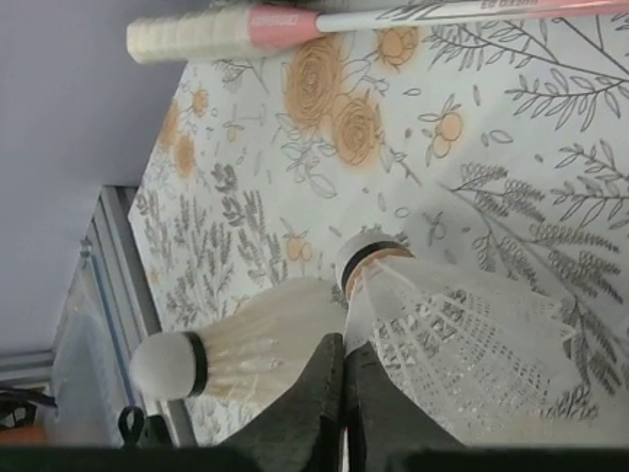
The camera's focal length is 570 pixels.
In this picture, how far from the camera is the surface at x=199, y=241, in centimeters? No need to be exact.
approximately 36 cm
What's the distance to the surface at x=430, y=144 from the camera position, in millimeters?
approximately 207 mm
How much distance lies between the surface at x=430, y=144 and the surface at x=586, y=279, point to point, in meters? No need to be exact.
approximately 0.08 m
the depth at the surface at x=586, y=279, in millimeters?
approximately 158 mm
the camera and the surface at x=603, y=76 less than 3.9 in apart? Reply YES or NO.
NO
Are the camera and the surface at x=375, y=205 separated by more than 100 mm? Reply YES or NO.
YES
